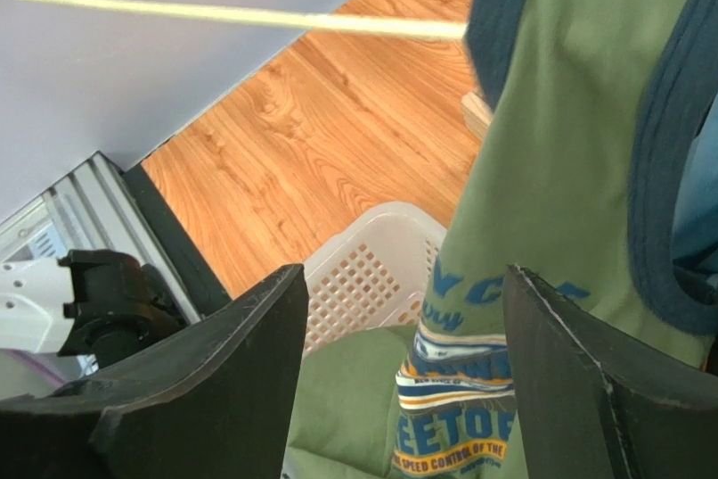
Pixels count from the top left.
Operator: left or right for the white basket seen at [366, 270]
Robot: left
Operator: The white basket seen at [366, 270] — how far ahead of the fingertips along the approach axis (centimetres)? Just the number.
Robot: 20.0
Operator: How far is it from the fingertips to the green fabric seen at [382, 446] (centimetres)? Just the number.
Robot: 33.7
